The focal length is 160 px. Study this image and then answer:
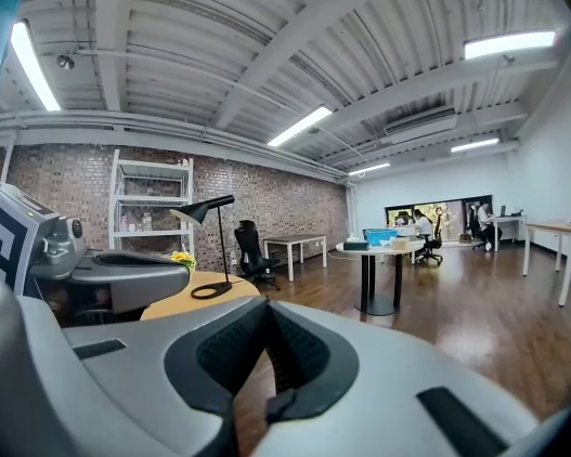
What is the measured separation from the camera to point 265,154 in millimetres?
3319

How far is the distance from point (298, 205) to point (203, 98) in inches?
131.78

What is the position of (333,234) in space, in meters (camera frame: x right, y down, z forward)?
(1.665, 0.219, 5.650)

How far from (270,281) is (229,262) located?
34.28 inches

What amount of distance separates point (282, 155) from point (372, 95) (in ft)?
7.113

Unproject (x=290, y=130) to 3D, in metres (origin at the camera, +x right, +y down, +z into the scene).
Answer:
(0.104, -1.437, 2.155)

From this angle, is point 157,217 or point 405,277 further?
point 405,277

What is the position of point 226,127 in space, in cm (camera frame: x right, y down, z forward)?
(-114.7, -202.9, 276.9)

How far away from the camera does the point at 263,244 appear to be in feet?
11.794

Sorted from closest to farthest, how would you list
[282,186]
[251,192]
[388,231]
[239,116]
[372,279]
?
1. [388,231]
2. [372,279]
3. [239,116]
4. [251,192]
5. [282,186]

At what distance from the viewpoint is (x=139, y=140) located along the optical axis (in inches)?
71.18

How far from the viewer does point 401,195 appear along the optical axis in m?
4.894

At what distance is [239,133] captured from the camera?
10.154 ft

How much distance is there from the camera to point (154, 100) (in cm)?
158.7

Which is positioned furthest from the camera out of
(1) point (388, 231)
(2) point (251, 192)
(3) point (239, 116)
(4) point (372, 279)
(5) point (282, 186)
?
(5) point (282, 186)

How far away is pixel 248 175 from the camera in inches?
132.36

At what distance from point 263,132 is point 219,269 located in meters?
2.989

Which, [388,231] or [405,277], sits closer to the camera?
[388,231]

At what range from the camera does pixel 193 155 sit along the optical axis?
8.281ft

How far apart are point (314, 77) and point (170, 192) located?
9.400 feet

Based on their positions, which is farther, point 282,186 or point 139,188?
point 282,186

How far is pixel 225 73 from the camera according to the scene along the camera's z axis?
4.890 feet

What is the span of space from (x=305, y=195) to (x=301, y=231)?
104.8 centimetres
